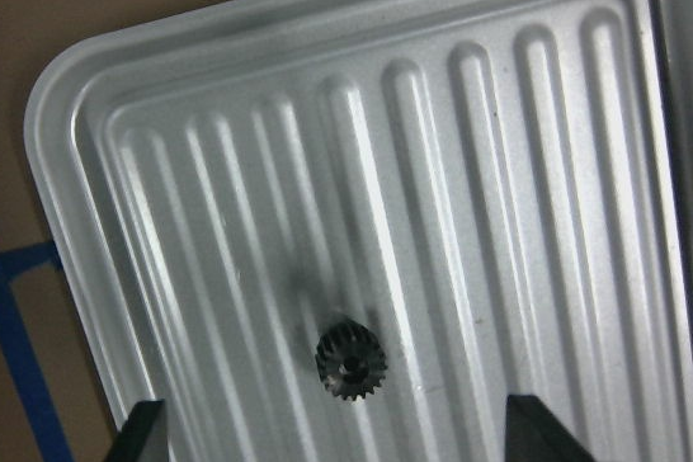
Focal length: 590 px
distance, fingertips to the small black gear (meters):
0.026
